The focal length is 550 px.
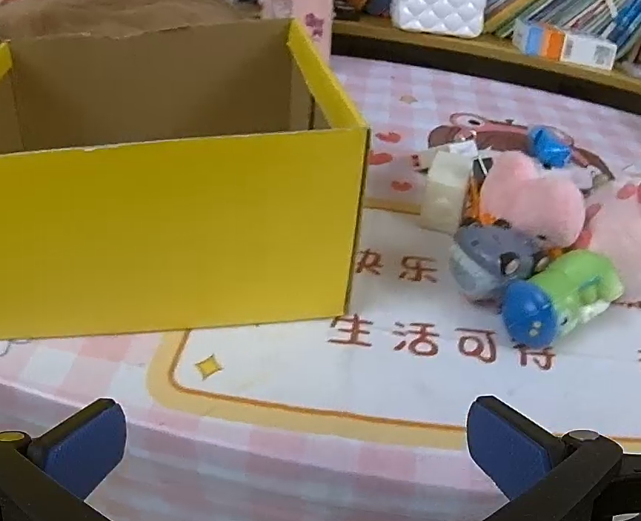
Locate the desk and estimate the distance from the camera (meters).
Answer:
(267, 411), 0.264 meters

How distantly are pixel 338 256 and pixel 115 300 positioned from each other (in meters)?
0.12

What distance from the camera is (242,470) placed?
252mm

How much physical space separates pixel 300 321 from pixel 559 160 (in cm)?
32.8

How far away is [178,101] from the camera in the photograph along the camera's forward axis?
17.31 inches

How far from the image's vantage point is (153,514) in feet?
0.98

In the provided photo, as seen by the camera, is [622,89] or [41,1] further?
[622,89]

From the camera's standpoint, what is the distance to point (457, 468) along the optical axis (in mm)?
245

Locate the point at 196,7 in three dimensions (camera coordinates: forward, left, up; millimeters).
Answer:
(535, 130, 269)

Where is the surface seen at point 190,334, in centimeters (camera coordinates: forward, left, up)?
(30.0, 7.2, -4.1)

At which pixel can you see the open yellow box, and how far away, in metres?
(126,233), 0.259 metres

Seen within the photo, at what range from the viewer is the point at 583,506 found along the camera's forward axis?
0.07m

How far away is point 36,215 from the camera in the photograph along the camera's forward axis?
242 millimetres

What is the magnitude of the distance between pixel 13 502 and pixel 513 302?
0.28 m

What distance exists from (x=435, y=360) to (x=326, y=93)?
161mm

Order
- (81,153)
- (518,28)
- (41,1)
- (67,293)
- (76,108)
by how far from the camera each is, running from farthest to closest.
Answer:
(518,28)
(41,1)
(76,108)
(67,293)
(81,153)

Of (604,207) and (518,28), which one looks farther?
(518,28)

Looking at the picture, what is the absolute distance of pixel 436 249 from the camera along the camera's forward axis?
14.88 inches

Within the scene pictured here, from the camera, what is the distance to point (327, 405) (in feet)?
0.89
